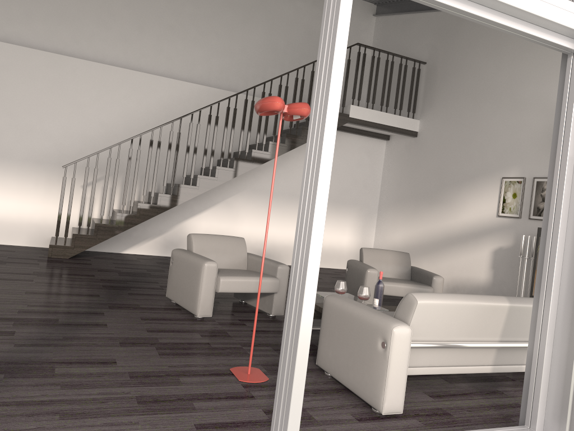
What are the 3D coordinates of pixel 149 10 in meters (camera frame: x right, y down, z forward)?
(-2.53, -3.42, 9.19)

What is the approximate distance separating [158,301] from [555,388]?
3618mm

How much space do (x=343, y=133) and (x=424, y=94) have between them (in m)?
1.68

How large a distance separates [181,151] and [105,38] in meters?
2.54

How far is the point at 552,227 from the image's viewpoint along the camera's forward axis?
2.76m

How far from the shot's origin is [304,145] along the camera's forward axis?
9438 mm

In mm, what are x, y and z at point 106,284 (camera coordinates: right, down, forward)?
(-2015, 980, 5537)

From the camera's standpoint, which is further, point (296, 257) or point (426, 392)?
point (426, 392)

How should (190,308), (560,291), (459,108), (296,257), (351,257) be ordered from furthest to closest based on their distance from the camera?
(351,257) > (459,108) > (190,308) > (560,291) > (296,257)

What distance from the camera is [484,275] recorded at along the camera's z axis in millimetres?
7417

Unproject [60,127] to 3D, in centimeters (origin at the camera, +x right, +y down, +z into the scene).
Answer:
(-353, -107, 775)

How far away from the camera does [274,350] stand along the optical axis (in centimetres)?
385

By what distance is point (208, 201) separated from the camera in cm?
874

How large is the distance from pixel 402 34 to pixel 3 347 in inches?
360

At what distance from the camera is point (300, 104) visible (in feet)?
10.3

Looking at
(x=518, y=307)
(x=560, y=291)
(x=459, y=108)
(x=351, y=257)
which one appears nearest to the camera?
(x=560, y=291)

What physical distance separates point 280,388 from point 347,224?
25.9 ft

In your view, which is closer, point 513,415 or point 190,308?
point 513,415

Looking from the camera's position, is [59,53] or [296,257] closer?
[296,257]

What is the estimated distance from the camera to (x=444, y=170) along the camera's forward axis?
8.50m

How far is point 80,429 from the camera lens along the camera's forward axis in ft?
7.40

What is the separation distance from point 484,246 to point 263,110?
216 inches

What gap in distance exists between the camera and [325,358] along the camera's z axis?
3389mm
